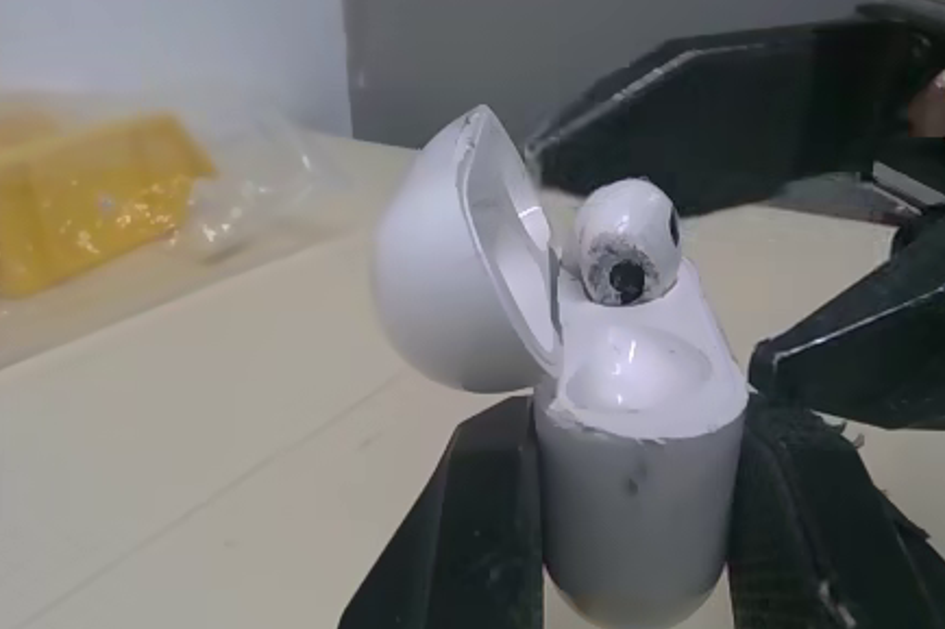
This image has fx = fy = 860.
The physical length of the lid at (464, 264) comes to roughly 28mm.
